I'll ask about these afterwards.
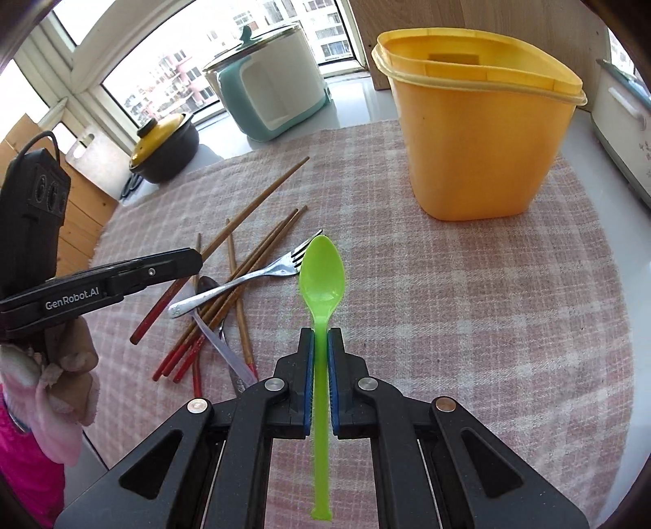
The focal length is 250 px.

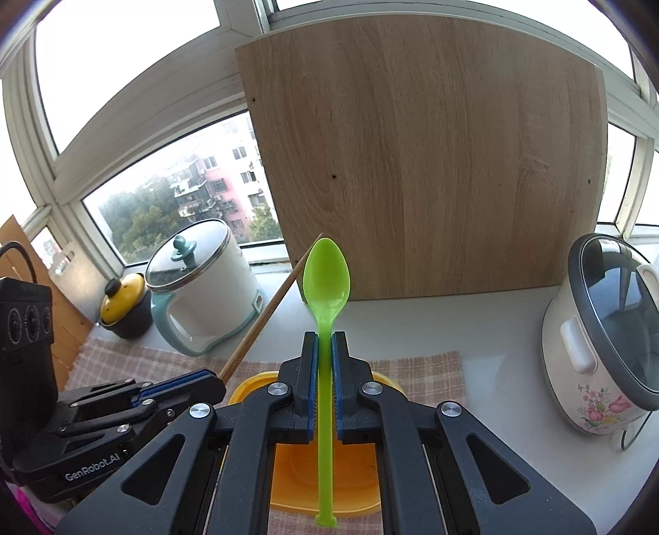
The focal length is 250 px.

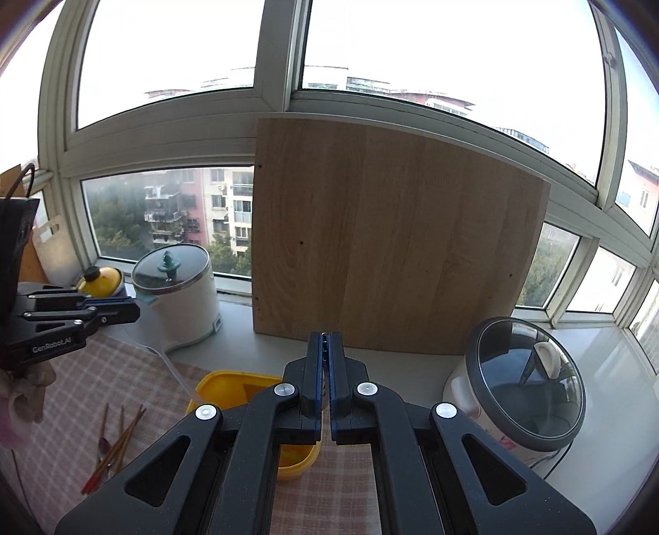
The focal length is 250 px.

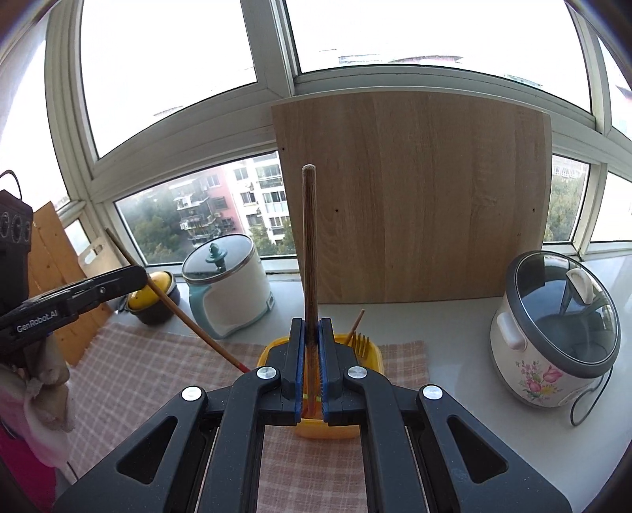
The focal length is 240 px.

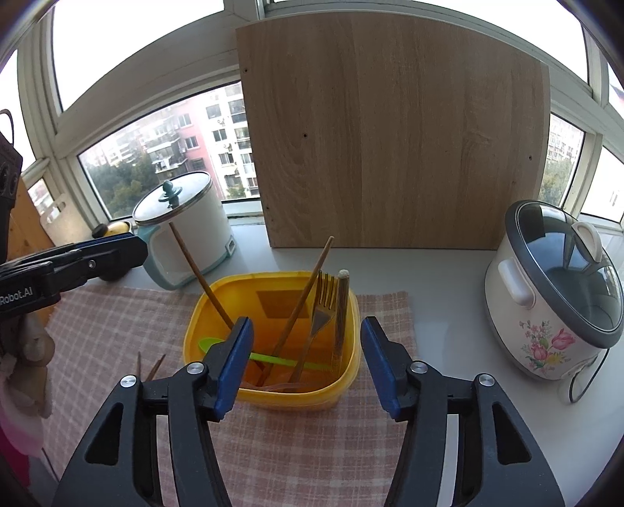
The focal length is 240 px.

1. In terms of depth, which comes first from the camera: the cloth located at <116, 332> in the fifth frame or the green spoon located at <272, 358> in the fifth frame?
The green spoon
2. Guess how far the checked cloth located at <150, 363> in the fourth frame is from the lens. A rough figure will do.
17 in
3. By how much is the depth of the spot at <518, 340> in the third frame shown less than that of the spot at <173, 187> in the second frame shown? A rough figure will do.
5 in
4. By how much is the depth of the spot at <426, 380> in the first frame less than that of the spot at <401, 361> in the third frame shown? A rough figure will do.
13 in
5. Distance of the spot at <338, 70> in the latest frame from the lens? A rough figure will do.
10 in
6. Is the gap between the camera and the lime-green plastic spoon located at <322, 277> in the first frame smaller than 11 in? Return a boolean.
True
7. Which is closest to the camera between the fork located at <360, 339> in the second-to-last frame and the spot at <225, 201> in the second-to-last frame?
The fork located at <360, 339> in the second-to-last frame
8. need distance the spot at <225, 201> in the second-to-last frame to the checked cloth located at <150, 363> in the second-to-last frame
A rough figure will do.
18 in
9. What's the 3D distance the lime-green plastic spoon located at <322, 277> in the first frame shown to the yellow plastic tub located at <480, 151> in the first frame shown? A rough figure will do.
5 in
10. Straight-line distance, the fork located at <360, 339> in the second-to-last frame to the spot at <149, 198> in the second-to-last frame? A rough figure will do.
28 in
